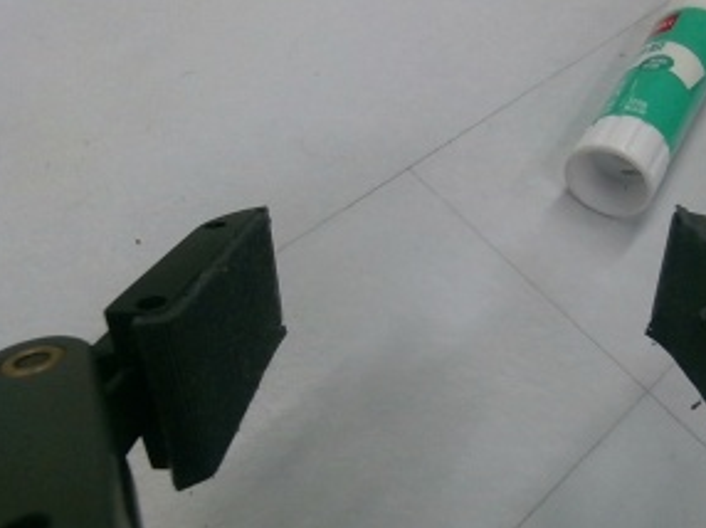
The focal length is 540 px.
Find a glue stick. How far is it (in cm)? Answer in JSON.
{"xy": [647, 109], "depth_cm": 14.5}
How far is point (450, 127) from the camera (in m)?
0.17
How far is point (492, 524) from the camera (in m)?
0.12
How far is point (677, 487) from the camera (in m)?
0.12
